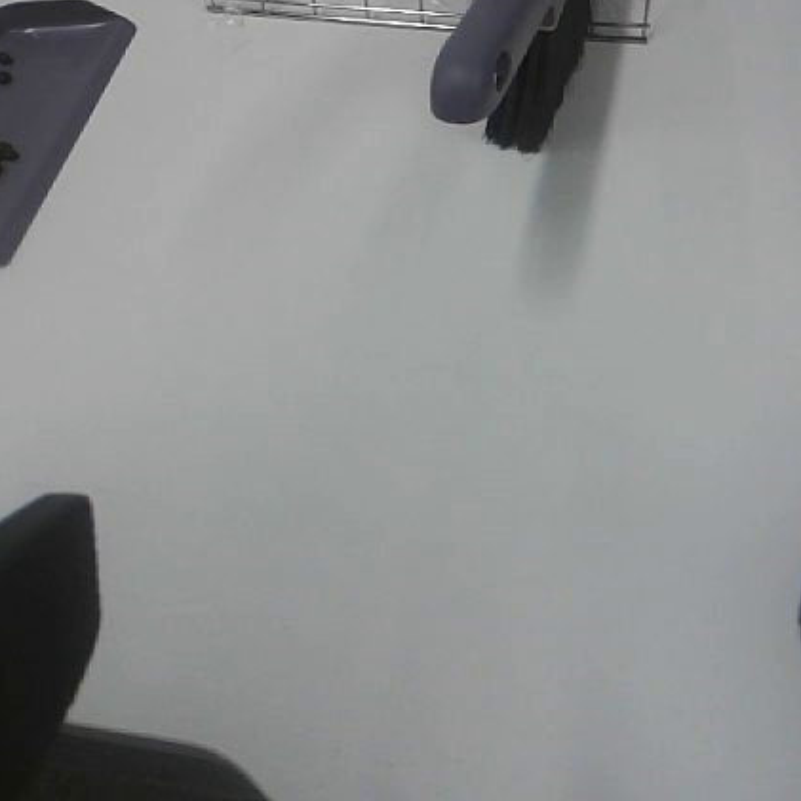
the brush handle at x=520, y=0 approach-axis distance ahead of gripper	0.336 metres
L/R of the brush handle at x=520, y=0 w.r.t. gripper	right
